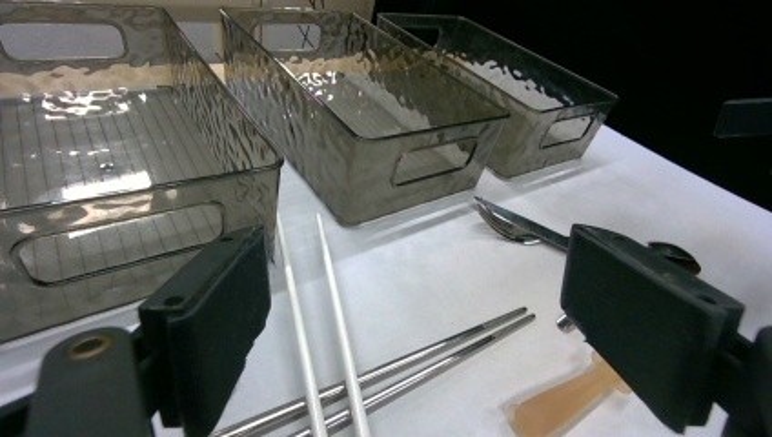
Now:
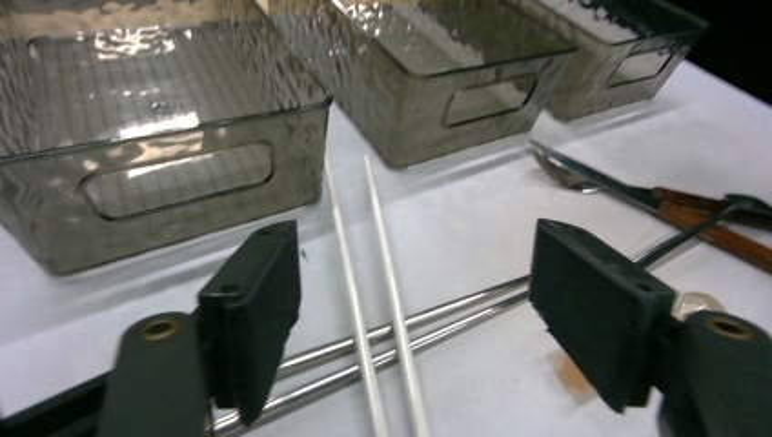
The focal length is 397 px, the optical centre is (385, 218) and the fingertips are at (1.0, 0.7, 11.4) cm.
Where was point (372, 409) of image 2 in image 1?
out of view
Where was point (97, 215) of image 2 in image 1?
[29, 281]
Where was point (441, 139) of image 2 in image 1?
[391, 197]
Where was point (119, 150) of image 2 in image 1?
[60, 212]
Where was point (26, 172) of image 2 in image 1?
out of view
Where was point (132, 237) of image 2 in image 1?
[67, 303]
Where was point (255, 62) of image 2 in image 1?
[210, 125]
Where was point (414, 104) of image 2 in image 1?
[363, 165]
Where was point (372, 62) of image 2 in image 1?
[323, 126]
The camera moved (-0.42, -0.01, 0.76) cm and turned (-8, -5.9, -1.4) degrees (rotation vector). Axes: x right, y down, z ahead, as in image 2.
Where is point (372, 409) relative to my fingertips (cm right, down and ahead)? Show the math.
Same point in image 1: out of view, so can't triangulate
Depth by eye ~ 18.0 cm
Right of the camera = (x - centre x) * depth / focal length = (372 - 385) * 18.0 / 397 = -0.6 cm
Down from the camera = (y - centre y) * depth / focal length = (409 - 218) * 18.0 / 397 = 8.7 cm
From the fingertips = (right, down, depth) - fingertips = (-0.6, 8.7, 18.0) - (1.0, 0.7, 11.4) = (-1.6, 8.0, 6.6) cm
Between the fingers? no
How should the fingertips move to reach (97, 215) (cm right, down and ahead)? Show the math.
Same point in image 1: (29, 281)
Lens distortion: small
Corrected for the turn = (29, 281) rotated by (8, 5.9, 1.4) degrees = (99, 215)
Disparity in x = 99 - 97 = 2 px, too small to triangulate
Depth by eye ~ 17.8 cm
Right of the camera ~ -13.1 cm
Down from the camera ~ -0.1 cm
From the fingertips = (right, down, depth) - fingertips = (-13.1, -0.1, 17.8) - (1.0, 0.7, 11.4) = (-14.1, -0.8, 6.4) cm
Between the fingers? no
